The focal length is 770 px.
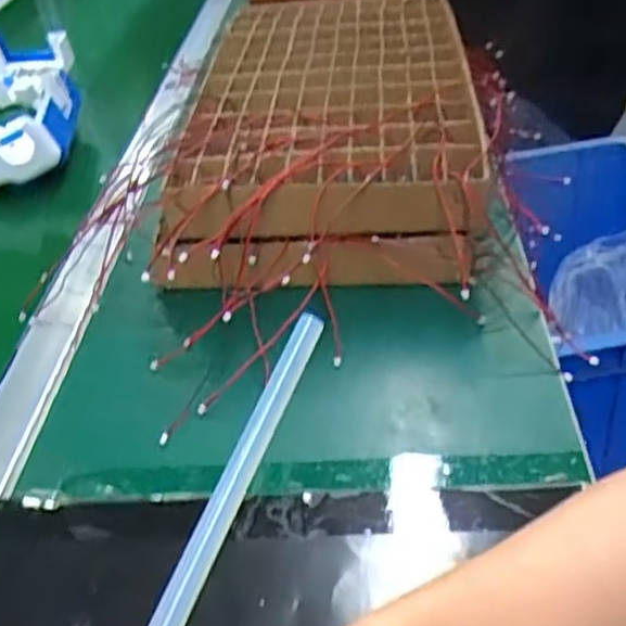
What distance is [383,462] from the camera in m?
0.468

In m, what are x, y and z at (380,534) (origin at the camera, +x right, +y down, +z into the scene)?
(0.037, 0.121, 0.431)

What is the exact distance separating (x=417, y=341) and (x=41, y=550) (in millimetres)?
276

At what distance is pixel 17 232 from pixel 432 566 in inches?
22.96

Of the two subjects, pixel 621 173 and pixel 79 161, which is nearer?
pixel 79 161

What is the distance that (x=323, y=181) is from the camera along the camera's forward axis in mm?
562

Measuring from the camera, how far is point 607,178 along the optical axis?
3.717 feet

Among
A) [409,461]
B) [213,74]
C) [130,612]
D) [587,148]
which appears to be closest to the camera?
[130,612]

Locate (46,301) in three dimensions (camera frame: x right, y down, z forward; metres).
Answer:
(-0.212, -0.010, 0.616)

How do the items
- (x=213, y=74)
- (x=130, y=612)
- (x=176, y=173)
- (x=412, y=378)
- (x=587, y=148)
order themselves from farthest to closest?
(x=587, y=148) > (x=213, y=74) > (x=176, y=173) > (x=412, y=378) > (x=130, y=612)

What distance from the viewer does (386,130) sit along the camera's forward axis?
626mm

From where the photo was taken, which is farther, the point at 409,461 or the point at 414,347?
the point at 414,347

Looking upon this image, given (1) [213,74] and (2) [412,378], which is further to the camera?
(1) [213,74]

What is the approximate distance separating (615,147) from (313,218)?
0.738 metres

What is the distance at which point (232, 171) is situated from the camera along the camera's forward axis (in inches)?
23.30

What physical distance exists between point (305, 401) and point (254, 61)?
17.06 inches

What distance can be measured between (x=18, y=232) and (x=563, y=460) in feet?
1.974

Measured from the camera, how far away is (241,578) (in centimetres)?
41.3

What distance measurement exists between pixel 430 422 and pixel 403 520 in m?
0.082

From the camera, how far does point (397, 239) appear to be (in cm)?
57.9

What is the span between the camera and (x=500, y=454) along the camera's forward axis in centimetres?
47.1

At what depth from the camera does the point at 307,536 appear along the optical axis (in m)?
0.434

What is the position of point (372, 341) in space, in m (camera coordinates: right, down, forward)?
(0.043, 0.020, 0.550)
